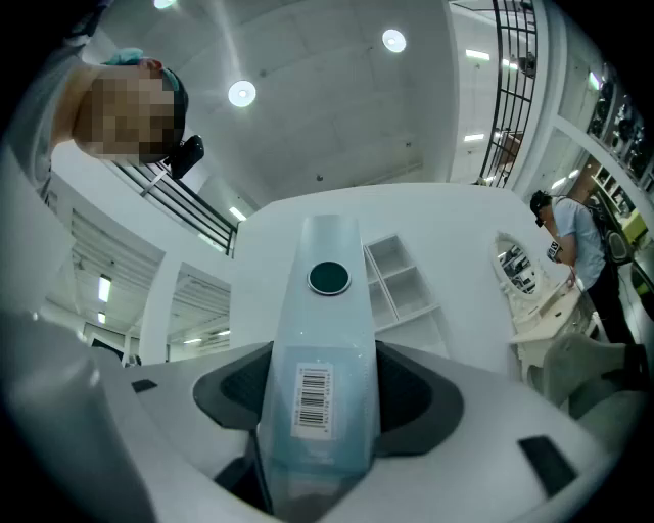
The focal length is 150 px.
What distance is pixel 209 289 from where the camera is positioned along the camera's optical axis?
2114 millimetres

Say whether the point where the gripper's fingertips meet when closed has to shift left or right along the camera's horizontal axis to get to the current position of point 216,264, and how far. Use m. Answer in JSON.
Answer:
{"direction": "left", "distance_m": 1.490}

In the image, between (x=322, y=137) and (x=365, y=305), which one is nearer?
(x=365, y=305)

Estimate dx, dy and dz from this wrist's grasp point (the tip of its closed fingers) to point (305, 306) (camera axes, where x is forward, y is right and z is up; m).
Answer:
(0.002, -0.009, 0.022)

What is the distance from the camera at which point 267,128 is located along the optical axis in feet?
9.665

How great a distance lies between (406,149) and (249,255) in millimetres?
5483

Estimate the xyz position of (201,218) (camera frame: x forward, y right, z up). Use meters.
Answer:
(2.094, -2.080, 0.776)

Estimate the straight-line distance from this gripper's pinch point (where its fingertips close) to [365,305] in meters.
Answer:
0.042

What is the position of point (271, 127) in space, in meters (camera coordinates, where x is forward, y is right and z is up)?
(2.957, -1.389, 3.416)

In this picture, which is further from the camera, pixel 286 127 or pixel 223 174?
pixel 286 127

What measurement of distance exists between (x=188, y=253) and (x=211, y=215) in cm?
122.8

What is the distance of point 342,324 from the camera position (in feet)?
0.331

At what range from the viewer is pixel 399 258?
4.281ft

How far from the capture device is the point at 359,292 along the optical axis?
116 millimetres

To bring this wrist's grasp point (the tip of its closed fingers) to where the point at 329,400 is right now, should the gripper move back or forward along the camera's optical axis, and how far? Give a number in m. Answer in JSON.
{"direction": "back", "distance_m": 0.038}

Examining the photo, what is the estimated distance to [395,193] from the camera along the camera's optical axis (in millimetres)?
1683

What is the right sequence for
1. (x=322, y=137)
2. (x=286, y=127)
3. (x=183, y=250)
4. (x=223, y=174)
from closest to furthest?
(x=183, y=250) < (x=223, y=174) < (x=286, y=127) < (x=322, y=137)

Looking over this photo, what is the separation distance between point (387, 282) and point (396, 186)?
4.434ft

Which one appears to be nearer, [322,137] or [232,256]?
[232,256]

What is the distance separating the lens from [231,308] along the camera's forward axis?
1.763 meters

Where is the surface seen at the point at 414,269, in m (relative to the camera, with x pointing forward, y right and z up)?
(1.041, 0.634, -0.032)

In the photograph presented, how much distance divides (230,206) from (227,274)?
236.0 cm

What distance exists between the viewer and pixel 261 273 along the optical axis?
182.2 centimetres

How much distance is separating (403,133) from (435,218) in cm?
433.6

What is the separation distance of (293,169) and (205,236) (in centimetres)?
318.6

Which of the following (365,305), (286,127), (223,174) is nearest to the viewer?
(365,305)

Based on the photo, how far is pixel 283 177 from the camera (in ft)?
13.555
